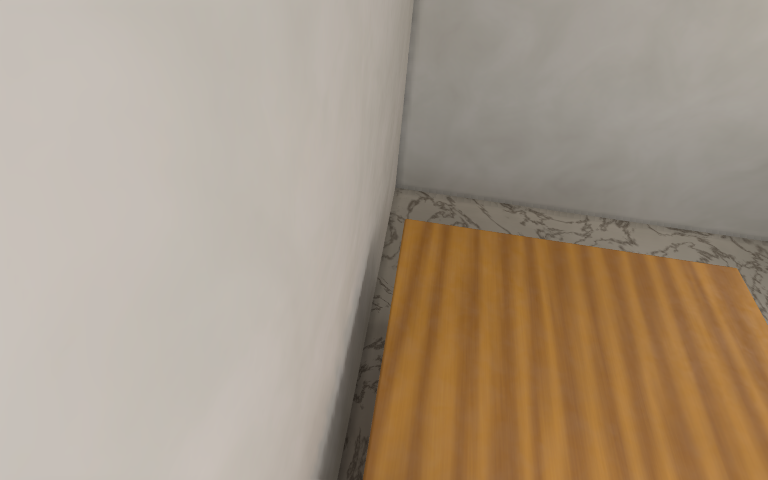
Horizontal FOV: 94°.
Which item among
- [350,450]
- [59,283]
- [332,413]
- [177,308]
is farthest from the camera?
[350,450]

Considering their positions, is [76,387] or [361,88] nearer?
[76,387]

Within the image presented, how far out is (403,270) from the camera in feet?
3.772

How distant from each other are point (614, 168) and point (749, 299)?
3.703 feet

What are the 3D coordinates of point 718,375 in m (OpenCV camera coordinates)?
(0.917, 0.371, 0.988)

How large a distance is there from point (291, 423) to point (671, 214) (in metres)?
2.659

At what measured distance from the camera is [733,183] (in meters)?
2.039

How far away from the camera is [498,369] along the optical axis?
969 mm

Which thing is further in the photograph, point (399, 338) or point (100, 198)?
point (399, 338)

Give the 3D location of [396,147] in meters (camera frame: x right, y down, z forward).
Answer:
(0.068, -0.500, 1.949)

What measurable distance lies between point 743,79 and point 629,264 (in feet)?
3.949

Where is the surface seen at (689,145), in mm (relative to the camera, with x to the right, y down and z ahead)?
(1613, -499, 1904)

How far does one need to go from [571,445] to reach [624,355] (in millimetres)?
316

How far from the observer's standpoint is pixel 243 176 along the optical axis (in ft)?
0.861

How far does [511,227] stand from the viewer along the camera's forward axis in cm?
229.7

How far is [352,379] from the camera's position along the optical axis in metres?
1.431

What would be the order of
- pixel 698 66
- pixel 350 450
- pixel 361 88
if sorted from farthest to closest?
pixel 698 66
pixel 350 450
pixel 361 88

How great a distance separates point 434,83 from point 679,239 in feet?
6.129

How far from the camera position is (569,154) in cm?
205.8

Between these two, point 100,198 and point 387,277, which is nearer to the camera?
point 100,198

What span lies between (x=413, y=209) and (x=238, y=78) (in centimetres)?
213.9

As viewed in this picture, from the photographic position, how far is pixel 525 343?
101.8cm

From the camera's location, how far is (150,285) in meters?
0.182
